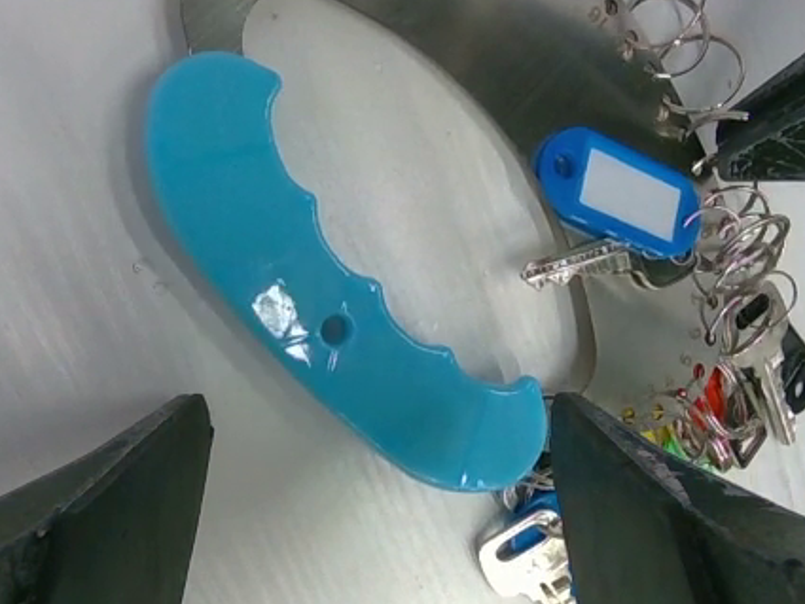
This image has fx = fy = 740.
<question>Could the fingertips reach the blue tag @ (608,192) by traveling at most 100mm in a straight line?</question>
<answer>yes</answer>
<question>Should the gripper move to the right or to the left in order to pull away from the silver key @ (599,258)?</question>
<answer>left</answer>
